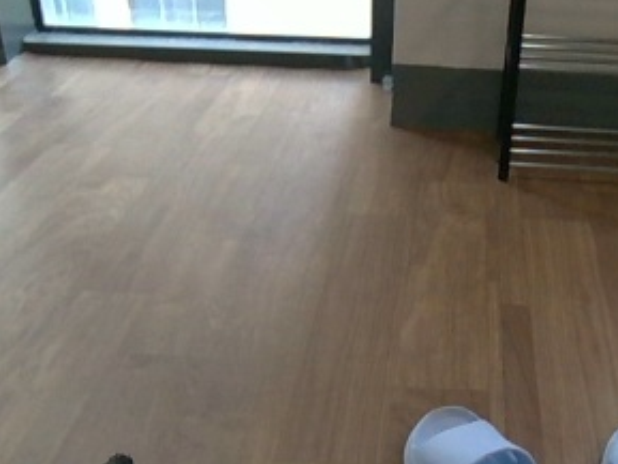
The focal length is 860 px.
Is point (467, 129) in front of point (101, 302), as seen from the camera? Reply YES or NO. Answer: NO.
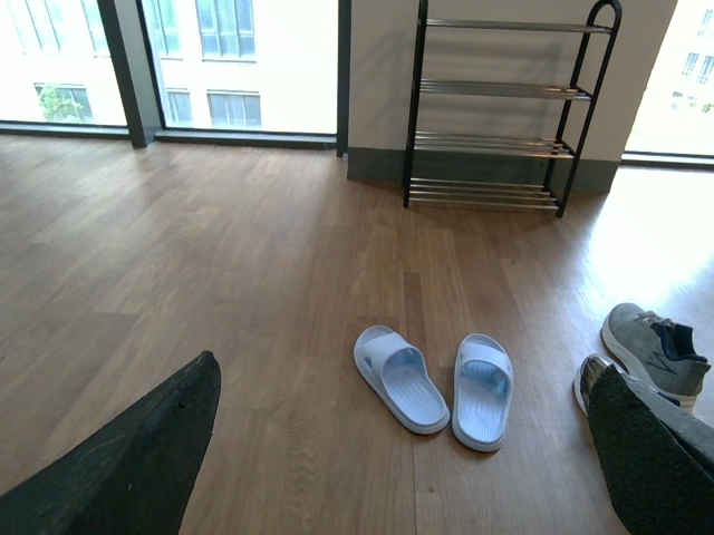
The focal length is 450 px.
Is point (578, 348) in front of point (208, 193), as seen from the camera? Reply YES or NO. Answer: YES.
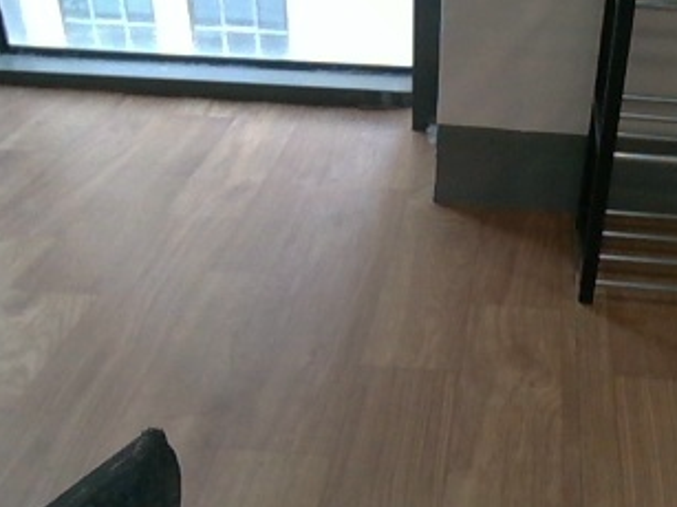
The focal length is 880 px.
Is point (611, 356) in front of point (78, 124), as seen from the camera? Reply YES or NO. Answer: YES.
